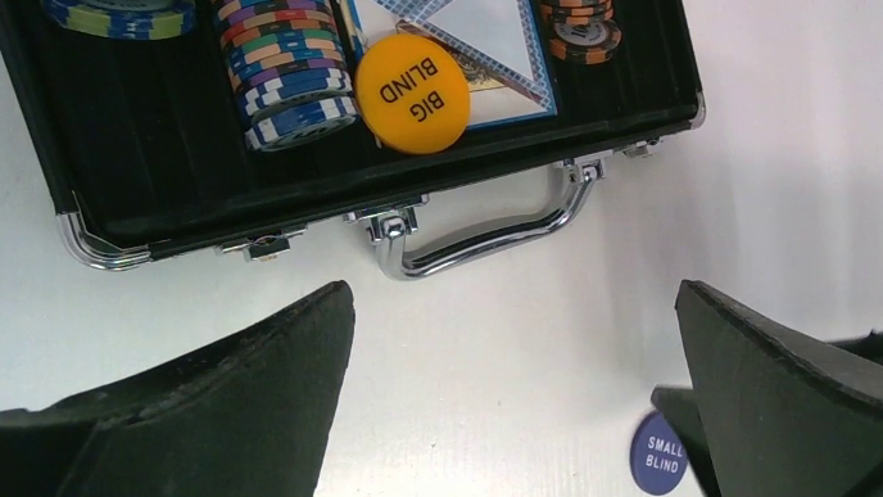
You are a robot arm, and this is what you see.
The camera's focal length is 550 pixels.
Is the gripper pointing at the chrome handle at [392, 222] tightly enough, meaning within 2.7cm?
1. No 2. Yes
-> 1. No
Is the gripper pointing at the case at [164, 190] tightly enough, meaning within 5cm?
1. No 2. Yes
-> 1. No
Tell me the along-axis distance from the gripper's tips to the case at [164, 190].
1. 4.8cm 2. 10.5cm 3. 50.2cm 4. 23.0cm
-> 1. 4.8cm
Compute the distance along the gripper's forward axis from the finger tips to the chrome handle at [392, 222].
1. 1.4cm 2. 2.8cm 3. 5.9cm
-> 3. 5.9cm
